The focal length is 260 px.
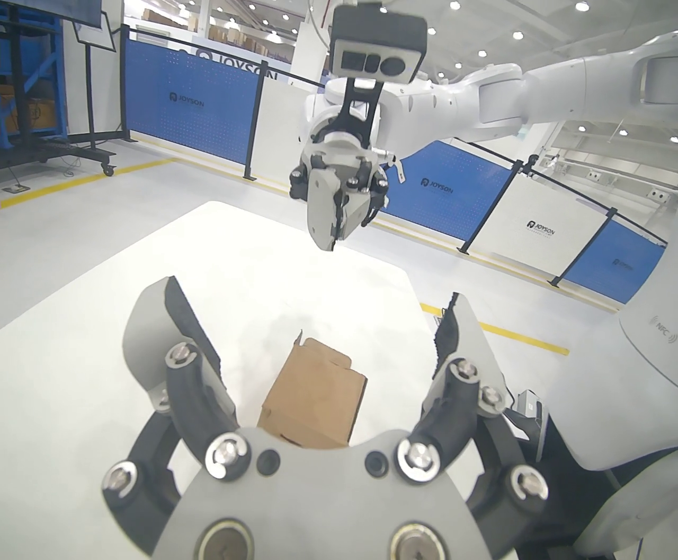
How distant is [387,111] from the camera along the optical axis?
322 mm

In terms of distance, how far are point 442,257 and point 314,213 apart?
3.034 meters

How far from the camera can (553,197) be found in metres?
2.867

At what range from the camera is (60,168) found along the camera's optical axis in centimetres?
185.9

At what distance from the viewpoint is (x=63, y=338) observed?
10.55 inches

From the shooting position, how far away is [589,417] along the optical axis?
1.126ft

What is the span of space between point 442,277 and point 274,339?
2.425 metres

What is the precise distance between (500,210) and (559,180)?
1.259 metres

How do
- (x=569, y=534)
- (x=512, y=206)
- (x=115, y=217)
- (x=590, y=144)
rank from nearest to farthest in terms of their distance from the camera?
(x=569, y=534), (x=115, y=217), (x=512, y=206), (x=590, y=144)

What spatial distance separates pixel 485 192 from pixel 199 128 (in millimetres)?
3403

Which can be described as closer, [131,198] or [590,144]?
[131,198]

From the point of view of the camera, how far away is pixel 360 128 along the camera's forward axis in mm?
258

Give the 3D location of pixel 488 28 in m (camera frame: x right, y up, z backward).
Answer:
(2.837, 4.418, -3.954)

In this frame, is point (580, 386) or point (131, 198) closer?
point (580, 386)

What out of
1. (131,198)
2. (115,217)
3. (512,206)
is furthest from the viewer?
(512,206)

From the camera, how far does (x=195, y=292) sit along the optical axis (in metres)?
0.398

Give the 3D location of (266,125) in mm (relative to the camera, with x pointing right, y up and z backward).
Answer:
(-631, 1731, -2714)

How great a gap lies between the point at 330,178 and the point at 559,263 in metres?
4.489

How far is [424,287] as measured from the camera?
2164 mm

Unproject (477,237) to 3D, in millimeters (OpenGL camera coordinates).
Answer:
(2003, 620, -3254)

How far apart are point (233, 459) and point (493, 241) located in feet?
12.970

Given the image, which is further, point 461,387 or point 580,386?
point 580,386

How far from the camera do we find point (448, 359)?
86 mm
